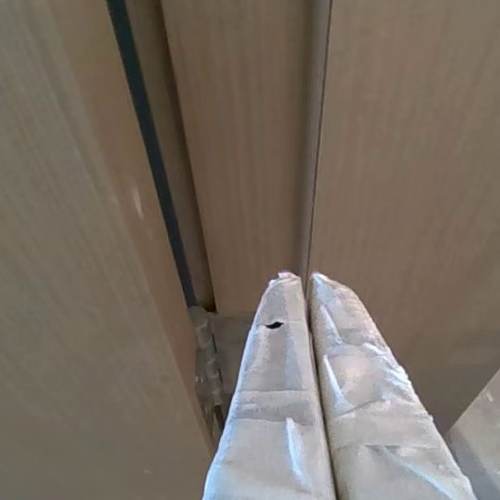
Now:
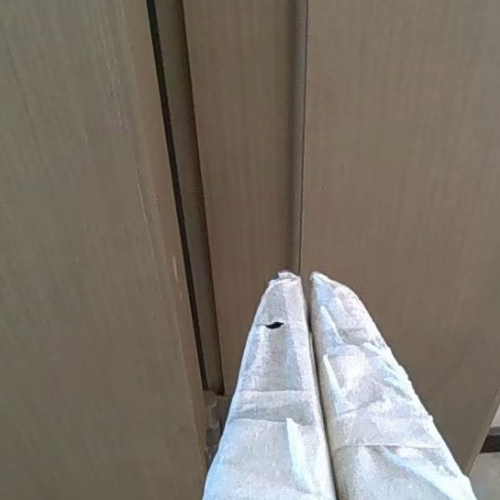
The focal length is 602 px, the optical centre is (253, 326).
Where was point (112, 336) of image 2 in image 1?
[58, 295]
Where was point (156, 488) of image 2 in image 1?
[139, 426]
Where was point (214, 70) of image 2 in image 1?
out of view
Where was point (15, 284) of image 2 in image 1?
out of view
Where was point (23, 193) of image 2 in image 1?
out of view
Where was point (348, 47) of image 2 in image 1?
out of view
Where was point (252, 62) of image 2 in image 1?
out of view
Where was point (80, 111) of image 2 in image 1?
out of view
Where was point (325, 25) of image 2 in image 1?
out of view
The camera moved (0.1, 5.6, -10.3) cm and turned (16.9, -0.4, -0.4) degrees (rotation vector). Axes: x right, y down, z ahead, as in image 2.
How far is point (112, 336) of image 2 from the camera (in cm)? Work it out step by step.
In image 1: (58, 295)
Lens distortion: small
Without the rotation = (58, 295) rotated by (-16.9, 0.4, 0.4) degrees = (57, 474)
Shift in y = 474 - 336 = 138 px
Pixels from centre = 474 - 326 = 148 px
Depth = (focal length × move down - pixels from centre × move ahead) / shift = (602 × 5.6 - 148 × (-10.3)) / 138 = (3371.2 - (-1524.4)) / 138 = 4895.6 / 138 = 35.5 cm
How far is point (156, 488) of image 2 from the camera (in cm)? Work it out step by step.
In image 1: (139, 426)
Lens distortion: small
Without the rotation = (139, 426) rotated by (-16.9, 0.4, 0.4) degrees = (131, 623)
Shift in y = 623 - 488 = 135 px
Pixels from centre = 623 - 326 = 297 px
Depth = (focal length × move down - pixels from centre × move ahead) / shift = (602 × 5.6 - 297 × (-10.3)) / 135 = (3371.2 - (-3059.1)) / 135 = 6430.3 / 135 = 47.6 cm
